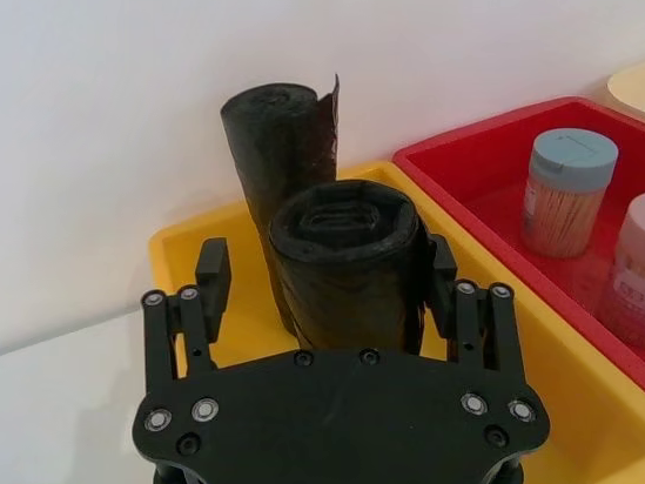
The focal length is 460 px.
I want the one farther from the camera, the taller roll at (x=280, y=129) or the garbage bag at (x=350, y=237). Of the taller roll at (x=280, y=129) and the garbage bag at (x=350, y=237), the one with the larger depth is the taller roll.
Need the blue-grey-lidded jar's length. The estimated length of the blue-grey-lidded jar is 3.5 in.
